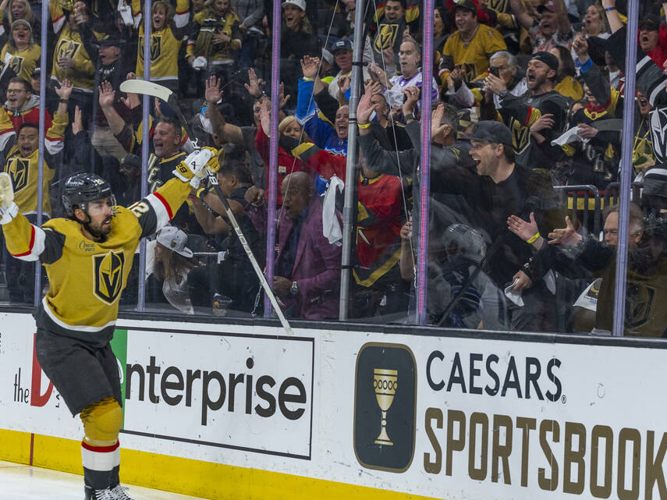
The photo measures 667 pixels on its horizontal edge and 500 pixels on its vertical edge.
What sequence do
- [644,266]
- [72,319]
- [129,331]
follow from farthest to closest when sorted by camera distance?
[129,331], [72,319], [644,266]

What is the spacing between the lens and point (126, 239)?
9.52m

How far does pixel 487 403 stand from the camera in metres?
8.26

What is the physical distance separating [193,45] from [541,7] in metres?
2.88

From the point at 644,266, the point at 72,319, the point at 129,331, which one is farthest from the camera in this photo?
the point at 129,331

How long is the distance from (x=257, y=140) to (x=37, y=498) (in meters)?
1.96

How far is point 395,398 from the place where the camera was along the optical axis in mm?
8922

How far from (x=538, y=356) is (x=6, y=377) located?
534 centimetres

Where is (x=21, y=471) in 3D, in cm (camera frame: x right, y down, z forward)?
(-166, 118, 1185)

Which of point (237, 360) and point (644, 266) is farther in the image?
point (237, 360)

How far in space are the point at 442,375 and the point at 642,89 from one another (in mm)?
1475

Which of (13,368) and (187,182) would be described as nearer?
(187,182)

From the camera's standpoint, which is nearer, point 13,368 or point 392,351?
point 392,351

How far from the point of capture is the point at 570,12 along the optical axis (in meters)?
8.48

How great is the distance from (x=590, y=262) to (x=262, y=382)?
2.47m

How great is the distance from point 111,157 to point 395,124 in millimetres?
2867

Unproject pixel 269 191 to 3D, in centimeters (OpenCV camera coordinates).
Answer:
(-30, -27, 1039)

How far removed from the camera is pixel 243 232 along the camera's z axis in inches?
414

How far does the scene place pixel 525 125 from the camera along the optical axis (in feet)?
28.0

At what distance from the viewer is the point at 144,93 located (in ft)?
33.9

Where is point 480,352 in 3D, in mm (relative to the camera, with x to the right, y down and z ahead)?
(552, 385, 8390)

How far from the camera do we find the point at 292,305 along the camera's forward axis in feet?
33.2

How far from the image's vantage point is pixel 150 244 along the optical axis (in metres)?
11.4
